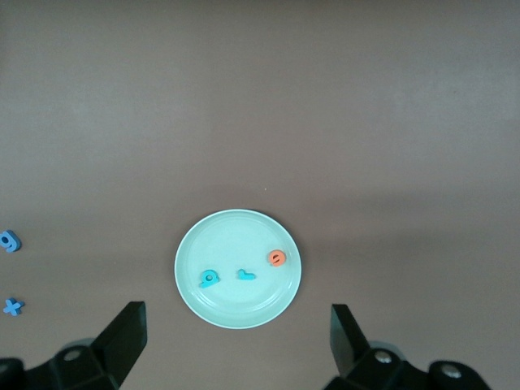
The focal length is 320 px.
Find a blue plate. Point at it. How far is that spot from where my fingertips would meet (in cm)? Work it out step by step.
Where the fingertips would meet: pixel (241, 310), depth ≈ 16.4 cm
Blue plate: pixel (230, 284), depth ≈ 51.7 cm
Ahead = object depth - fingertip depth = 51.7 - 16.4 = 35.3 cm
Right of the fingertips ≈ -4.1 cm
Down from the fingertips ≈ 8.6 cm
Straight-line distance = sqrt(ahead^2 + right^2 + down^2) = sqrt(35.3^2 + (-4.1)^2 + 8.6^2) = 36.6 cm
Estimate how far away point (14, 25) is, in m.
0.46
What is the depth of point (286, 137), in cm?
48.5
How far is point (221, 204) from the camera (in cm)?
50.0
